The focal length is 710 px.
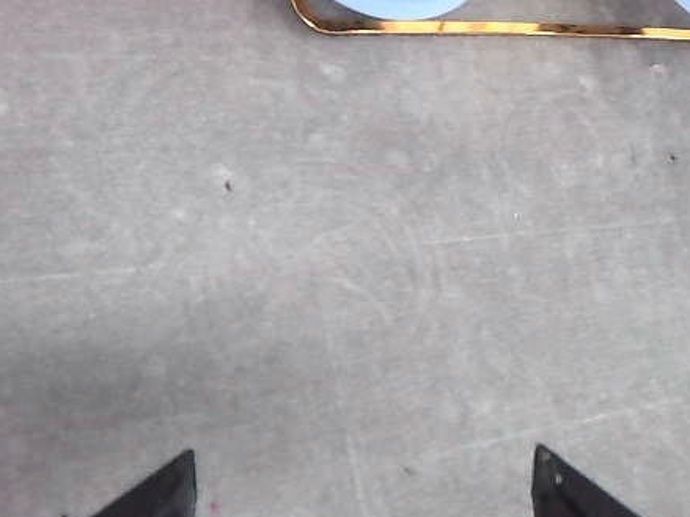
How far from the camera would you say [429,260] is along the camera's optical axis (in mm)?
286

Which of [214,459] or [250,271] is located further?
[250,271]

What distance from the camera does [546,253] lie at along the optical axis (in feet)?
1.002

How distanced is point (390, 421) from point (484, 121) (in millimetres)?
142

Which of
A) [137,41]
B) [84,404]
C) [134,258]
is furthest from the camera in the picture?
[137,41]

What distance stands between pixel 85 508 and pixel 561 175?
0.235 metres

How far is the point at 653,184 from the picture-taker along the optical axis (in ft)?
1.110

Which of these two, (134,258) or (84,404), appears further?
(134,258)

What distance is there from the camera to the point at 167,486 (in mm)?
110

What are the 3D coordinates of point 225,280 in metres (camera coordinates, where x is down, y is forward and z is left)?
(0.008, 0.256, 0.043)

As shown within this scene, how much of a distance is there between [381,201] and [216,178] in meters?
0.066

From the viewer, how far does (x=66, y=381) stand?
0.228 meters

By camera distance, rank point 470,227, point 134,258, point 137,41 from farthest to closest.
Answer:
1. point 470,227
2. point 137,41
3. point 134,258

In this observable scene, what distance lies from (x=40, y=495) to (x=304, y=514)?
0.082 metres

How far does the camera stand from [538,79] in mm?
337

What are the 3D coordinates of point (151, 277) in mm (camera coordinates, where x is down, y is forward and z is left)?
(7, 248, 66)

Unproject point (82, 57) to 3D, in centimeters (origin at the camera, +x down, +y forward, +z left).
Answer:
(-7.2, 26.7, 9.4)

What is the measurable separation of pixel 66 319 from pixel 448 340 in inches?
5.43

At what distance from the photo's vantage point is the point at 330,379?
0.256 m

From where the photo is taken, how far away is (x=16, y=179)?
9.62 inches

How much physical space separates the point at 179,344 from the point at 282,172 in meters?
0.078

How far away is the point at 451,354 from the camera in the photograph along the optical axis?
10.84 inches
